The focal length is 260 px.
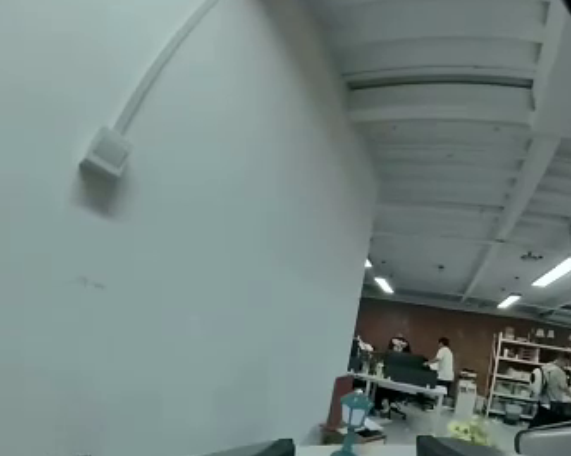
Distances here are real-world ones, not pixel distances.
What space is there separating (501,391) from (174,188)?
5706 mm

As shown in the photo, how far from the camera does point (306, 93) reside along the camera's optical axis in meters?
1.29

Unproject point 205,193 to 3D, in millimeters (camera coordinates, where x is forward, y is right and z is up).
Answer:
(813, -237, 106)

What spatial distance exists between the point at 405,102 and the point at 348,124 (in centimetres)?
39.5

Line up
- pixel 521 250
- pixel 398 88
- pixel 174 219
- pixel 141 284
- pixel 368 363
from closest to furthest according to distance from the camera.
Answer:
pixel 141 284 → pixel 174 219 → pixel 398 88 → pixel 521 250 → pixel 368 363

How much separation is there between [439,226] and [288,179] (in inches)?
100.72

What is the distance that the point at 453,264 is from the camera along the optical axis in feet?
12.27

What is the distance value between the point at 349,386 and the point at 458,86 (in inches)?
93.38

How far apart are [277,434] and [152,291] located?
3.129 ft

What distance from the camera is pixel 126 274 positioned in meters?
0.60

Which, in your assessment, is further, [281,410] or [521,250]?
[521,250]

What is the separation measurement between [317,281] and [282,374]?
0.54 m

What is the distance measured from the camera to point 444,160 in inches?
78.08

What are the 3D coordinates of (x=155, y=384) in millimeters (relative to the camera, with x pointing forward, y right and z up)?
(605, -374, -388)

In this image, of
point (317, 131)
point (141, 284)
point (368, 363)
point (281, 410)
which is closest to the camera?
point (141, 284)

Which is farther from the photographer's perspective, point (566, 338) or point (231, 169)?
point (566, 338)

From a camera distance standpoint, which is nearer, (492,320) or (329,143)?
(329,143)

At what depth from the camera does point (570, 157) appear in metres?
1.27

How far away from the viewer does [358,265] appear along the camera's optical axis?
202.1 cm

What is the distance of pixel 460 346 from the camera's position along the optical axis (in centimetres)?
369.4

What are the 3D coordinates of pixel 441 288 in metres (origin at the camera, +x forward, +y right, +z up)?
(4.510, 3.113, -1.080)

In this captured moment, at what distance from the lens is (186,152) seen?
762mm

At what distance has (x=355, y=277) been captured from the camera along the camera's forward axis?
193.8 centimetres
